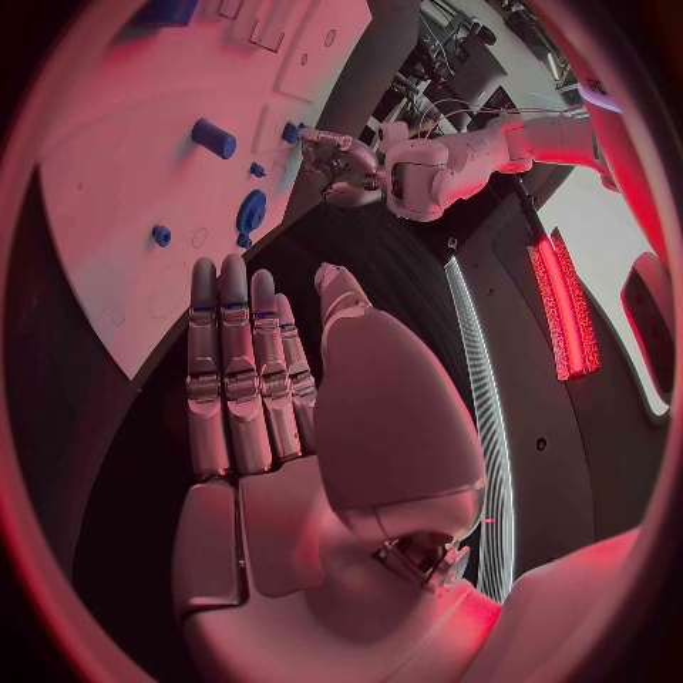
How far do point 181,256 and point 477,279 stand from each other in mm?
3054

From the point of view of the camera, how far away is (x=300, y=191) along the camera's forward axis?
43.4 centimetres

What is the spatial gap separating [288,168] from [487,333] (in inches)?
96.29

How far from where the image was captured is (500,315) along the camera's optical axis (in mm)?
1756

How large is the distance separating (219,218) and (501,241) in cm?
325.3

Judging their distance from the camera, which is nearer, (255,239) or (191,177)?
(191,177)

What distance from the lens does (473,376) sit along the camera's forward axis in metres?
1.84

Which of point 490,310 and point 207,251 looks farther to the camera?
point 490,310

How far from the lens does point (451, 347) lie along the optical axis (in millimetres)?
1885

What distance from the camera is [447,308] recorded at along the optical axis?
225.2 cm

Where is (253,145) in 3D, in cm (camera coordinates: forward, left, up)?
(17.6, 10.1, 19.2)

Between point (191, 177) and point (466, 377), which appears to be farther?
point (466, 377)

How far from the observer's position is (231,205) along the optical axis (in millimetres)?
212

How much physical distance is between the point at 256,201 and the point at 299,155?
0.441 ft

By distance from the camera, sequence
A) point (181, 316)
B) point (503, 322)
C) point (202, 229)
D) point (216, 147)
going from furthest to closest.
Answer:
1. point (503, 322)
2. point (181, 316)
3. point (202, 229)
4. point (216, 147)

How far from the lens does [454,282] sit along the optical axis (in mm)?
2617

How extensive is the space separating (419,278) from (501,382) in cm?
129.1

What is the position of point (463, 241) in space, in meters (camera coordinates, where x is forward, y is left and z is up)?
(2.643, -2.134, 1.348)

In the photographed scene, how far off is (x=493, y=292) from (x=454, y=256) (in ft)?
3.51

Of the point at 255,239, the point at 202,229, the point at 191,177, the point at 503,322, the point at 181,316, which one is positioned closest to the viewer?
the point at 191,177

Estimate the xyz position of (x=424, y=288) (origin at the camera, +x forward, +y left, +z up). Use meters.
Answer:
(2.040, -1.018, 0.489)

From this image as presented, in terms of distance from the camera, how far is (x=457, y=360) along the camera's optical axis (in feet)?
6.10

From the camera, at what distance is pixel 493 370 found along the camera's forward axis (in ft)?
5.38
